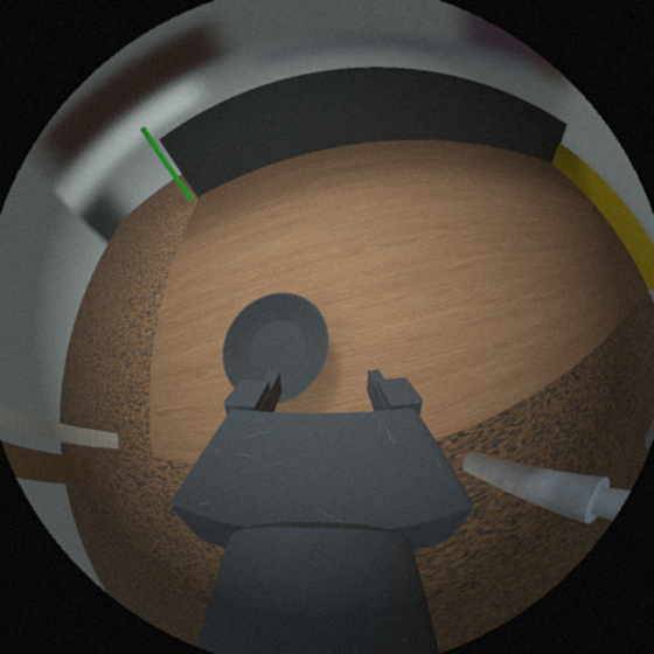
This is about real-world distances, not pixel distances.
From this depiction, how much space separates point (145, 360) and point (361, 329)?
1.578 meters

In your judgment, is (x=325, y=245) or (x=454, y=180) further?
(x=454, y=180)

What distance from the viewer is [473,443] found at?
63.9 cm

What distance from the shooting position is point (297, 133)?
465 millimetres

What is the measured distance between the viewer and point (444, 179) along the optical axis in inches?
15.02

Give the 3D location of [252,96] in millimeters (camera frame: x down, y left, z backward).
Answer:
(-639, 205, -318)

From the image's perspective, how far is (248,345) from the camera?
28.9 centimetres

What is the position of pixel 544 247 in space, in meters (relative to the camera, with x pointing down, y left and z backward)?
(-0.171, -0.465, -0.265)

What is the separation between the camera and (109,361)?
122.3 cm

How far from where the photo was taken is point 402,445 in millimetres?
66

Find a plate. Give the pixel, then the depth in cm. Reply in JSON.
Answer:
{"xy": [277, 342], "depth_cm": 28.4}

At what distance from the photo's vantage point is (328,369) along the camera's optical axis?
26.1cm

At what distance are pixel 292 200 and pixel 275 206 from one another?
42 millimetres

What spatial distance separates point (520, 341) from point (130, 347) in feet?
6.903

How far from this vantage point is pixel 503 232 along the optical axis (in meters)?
0.294

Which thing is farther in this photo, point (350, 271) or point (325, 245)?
point (325, 245)

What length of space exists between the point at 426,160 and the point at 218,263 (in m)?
0.603

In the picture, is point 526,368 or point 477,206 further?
point 477,206
